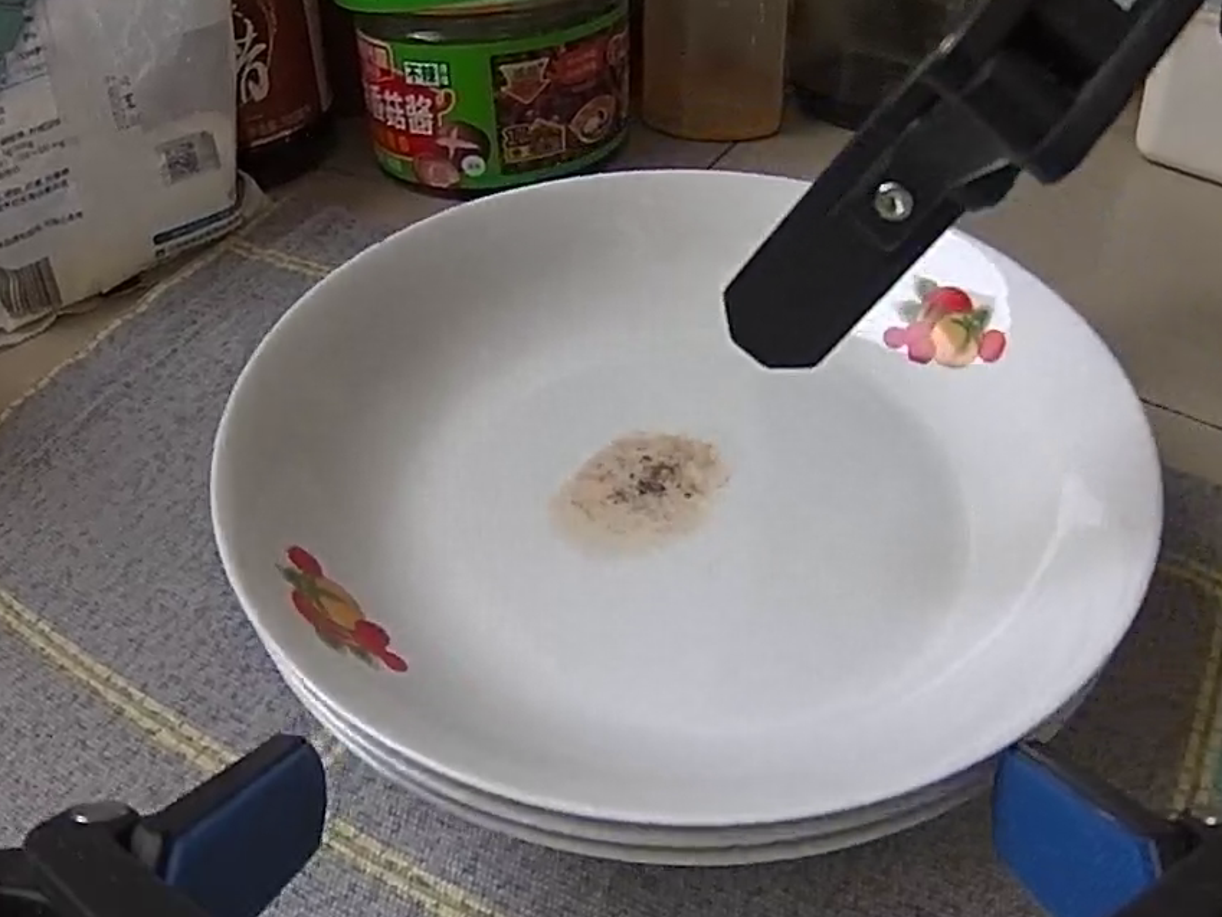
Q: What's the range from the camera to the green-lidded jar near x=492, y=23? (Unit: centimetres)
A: 30.6
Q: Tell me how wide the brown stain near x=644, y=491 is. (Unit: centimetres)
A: 3.5
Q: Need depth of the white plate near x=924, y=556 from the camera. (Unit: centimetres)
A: 21.9
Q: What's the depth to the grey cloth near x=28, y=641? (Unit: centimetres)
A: 21.3
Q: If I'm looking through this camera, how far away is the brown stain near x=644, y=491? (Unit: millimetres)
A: 233
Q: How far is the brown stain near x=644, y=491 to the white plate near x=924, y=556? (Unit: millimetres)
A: 62
